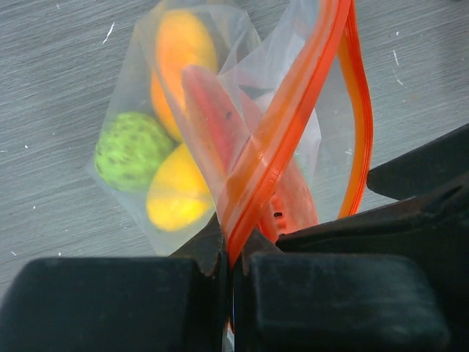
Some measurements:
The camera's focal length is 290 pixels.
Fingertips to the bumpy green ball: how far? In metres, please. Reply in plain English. Estimated at 0.22 m.
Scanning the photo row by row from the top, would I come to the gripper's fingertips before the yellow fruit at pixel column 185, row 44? No.
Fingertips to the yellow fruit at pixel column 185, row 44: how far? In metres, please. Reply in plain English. Estimated at 0.22 m.
